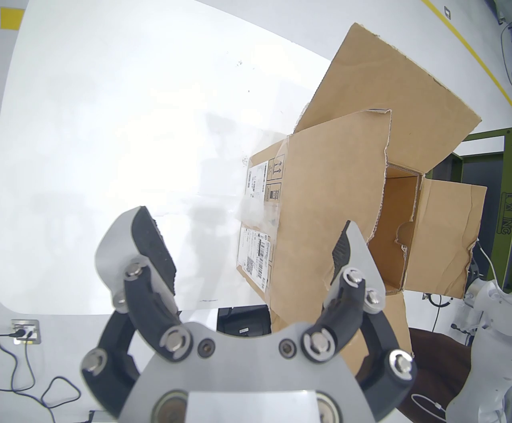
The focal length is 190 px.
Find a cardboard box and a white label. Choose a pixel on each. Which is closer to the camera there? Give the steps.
Cardboard box: at (379, 122), depth ≈ 14.8 cm
White label: at (257, 176), depth ≈ 34.3 cm
Compare the depths: 14.8 < 34.3
Closer: cardboard box
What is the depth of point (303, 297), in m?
0.199
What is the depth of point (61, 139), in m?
0.284
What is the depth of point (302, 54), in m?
0.417
